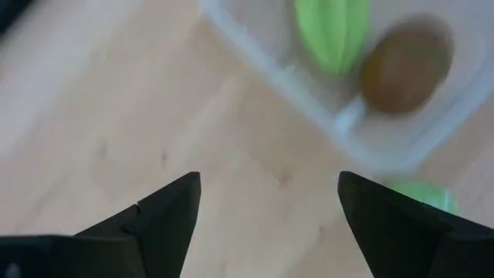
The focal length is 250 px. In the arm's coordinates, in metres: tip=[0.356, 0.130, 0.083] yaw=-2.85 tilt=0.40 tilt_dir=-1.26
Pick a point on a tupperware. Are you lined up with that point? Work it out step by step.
Tupperware: pixel (370, 132)
Spot straight below the gripper: (262, 171)
Gap right in the image ~ 0.084 m
Gap up in the image ~ 0.030 m
Image right, in the arm's axes = (cos(yaw), sin(yaw)) = (cos(-2.85), sin(-2.85)) = (-0.958, -0.287)
Image up, in the arm's axes = (-sin(yaw), cos(yaw)) = (0.287, -0.958)
Move = gap right * image right + gap up * image up = 0.084 * (-0.958, -0.287) + 0.030 * (0.287, -0.958) = (-0.072, -0.053) m
Target = tip + move = (0.356, 0.130) + (-0.072, -0.053) = (0.284, 0.077) m
Length of the move = sqrt((-0.072)**2 + (-0.053)**2) = 0.089 m
Lined up (within 0.02 m)? 0.089 >= 0.02, so no
